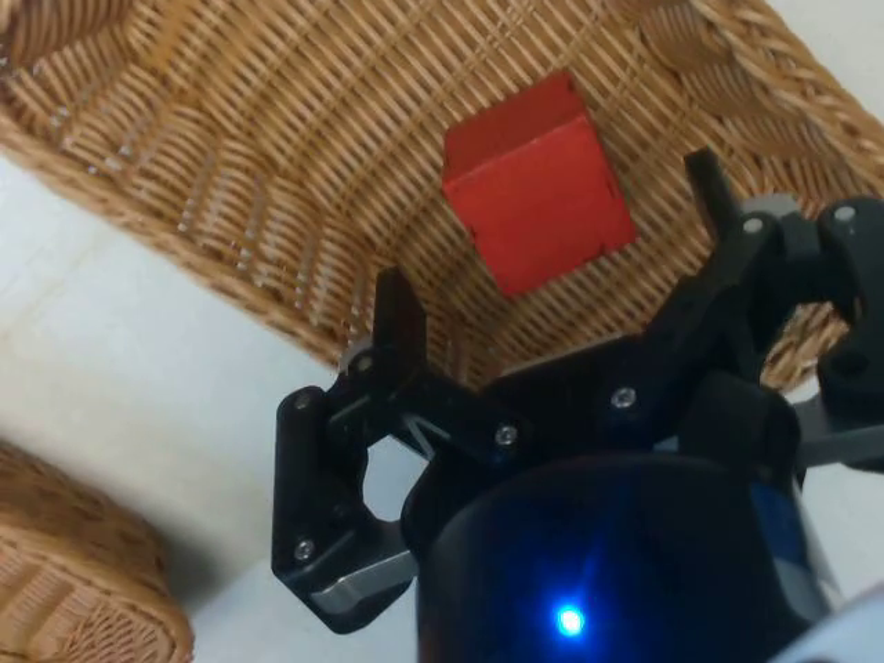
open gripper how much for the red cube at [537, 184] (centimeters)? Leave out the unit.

5.0

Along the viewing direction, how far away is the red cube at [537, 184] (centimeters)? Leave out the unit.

26.5

